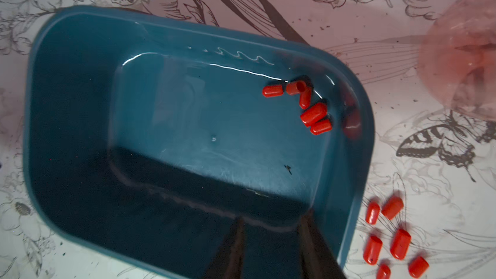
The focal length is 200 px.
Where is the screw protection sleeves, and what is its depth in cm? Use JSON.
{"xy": [313, 114], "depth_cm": 17.2}
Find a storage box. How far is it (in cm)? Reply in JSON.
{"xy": [55, 112], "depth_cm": 16.5}
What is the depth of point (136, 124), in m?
0.21
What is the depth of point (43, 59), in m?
0.15
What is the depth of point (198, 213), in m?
0.20
